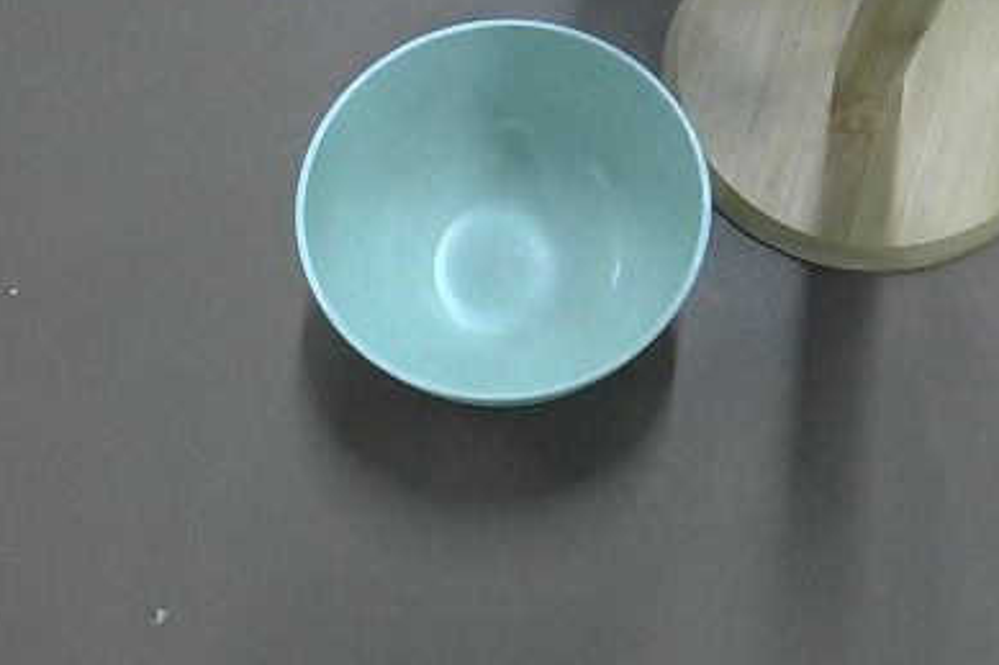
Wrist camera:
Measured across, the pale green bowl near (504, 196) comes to 0.131 metres.
